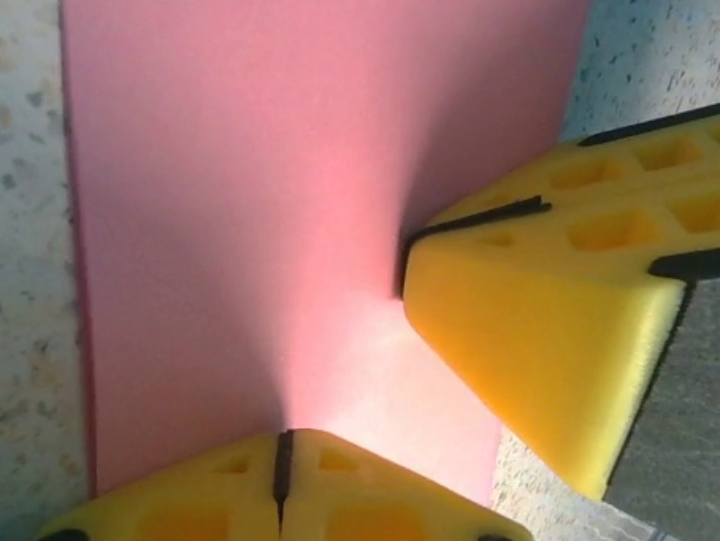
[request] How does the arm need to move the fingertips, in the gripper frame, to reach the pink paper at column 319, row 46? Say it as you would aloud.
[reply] right: zero centimetres, up: six centimetres, forward: one centimetre
